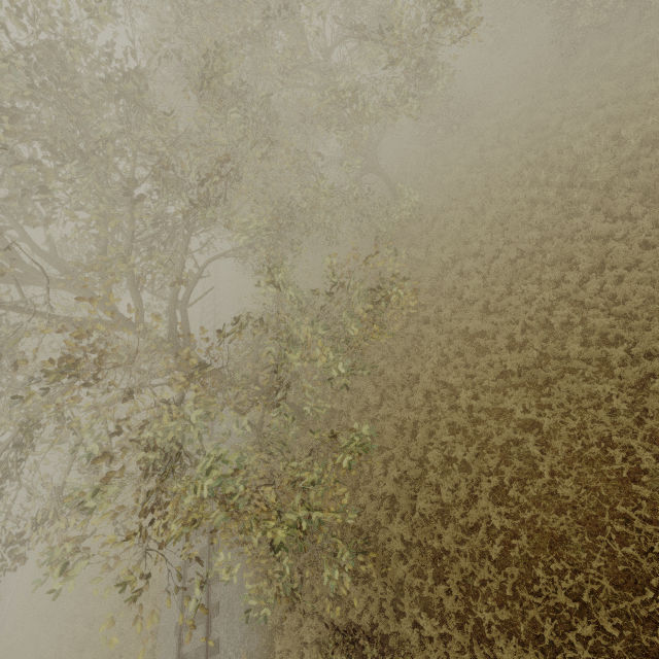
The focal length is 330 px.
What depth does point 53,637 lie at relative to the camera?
17891mm

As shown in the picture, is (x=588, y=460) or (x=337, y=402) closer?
(x=588, y=460)

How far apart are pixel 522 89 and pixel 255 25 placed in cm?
1576

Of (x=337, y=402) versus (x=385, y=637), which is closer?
(x=385, y=637)

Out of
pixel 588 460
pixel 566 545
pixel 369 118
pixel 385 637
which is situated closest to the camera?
pixel 566 545

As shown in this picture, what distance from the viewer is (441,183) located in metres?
17.9

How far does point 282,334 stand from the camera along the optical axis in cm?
920

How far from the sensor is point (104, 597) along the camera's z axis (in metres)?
5.73

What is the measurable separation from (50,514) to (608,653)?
13235 millimetres

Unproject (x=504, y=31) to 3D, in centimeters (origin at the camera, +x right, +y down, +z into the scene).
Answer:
(1070, -1828, 2020)

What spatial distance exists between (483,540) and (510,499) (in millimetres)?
1332

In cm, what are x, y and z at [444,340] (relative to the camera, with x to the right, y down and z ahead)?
(446, 42, 1279)

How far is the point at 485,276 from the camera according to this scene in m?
13.4

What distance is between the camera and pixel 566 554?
8.05 meters

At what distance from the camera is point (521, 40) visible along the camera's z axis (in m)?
19.3

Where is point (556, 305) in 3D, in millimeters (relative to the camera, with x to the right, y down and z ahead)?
(7650, -815, 11102)

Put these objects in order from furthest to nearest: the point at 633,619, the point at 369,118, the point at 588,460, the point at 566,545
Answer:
the point at 369,118, the point at 588,460, the point at 566,545, the point at 633,619

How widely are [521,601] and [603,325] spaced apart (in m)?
7.64

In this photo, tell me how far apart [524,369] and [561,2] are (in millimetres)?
16907

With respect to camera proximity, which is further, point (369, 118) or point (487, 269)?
point (487, 269)

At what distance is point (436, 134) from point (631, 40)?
28.6 ft

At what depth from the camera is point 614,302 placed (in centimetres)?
1014

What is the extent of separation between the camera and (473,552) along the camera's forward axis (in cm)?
916
